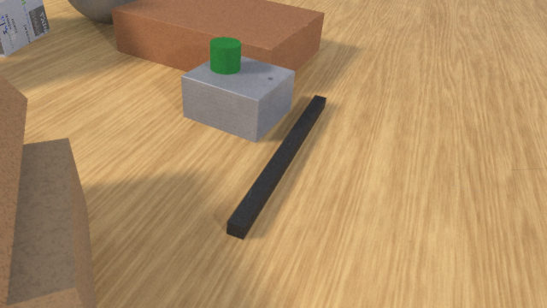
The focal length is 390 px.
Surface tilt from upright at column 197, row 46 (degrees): 0°
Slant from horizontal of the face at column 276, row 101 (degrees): 90°
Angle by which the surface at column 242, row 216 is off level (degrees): 0°
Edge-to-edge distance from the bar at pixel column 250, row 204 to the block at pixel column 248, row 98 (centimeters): 1.5 centimeters
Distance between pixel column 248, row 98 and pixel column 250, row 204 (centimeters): 8.4 centimeters
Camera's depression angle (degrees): 36°
